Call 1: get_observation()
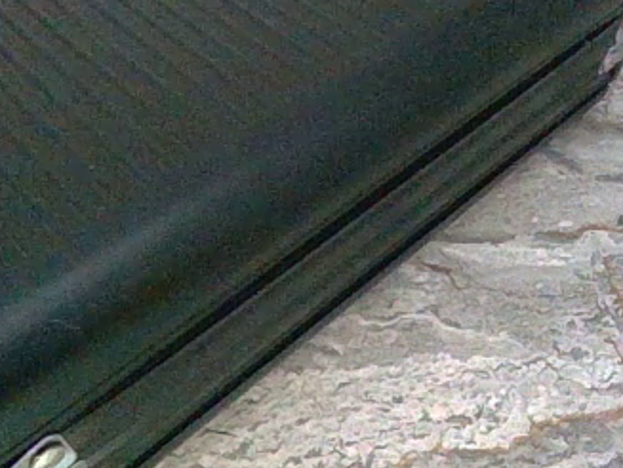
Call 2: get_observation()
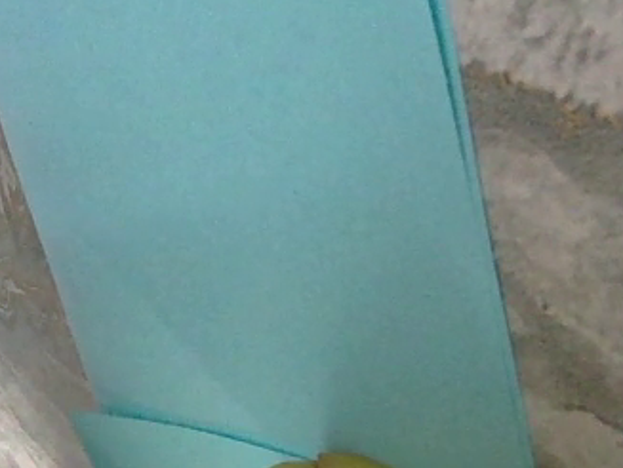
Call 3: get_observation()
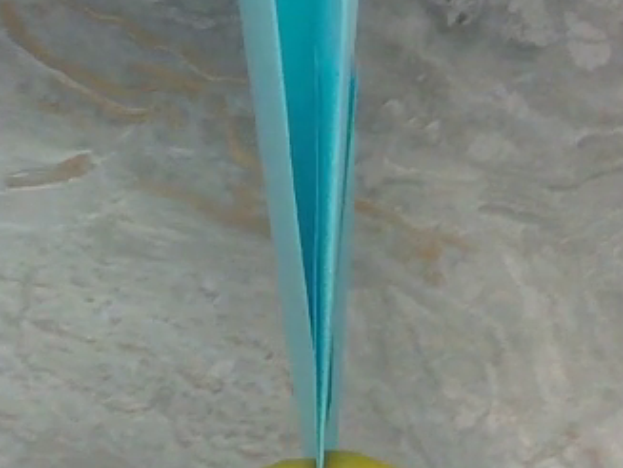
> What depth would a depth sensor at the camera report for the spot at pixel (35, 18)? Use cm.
~20.3 centimeters
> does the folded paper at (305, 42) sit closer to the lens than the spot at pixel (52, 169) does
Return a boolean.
true
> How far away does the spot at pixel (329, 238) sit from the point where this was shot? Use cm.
~8.5 centimeters
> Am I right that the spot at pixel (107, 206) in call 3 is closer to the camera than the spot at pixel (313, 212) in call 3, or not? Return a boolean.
false
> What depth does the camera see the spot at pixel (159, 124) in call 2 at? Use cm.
~10.1 centimeters
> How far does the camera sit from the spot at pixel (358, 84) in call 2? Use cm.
~7.1 centimeters
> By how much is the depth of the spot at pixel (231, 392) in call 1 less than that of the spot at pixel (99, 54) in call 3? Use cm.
5.6 centimeters
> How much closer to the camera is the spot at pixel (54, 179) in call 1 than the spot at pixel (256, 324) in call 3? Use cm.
8.3 centimeters
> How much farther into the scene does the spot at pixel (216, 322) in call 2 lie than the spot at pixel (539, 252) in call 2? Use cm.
~4.3 centimeters
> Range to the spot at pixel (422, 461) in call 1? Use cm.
~15.9 centimeters
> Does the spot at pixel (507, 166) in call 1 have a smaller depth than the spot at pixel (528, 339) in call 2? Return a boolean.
false
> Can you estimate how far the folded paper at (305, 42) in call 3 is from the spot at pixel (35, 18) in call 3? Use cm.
~14.5 centimeters
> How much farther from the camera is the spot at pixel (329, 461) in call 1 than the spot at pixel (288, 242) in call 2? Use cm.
7.1 centimeters
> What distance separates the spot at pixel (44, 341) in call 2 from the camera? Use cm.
~16.9 centimeters
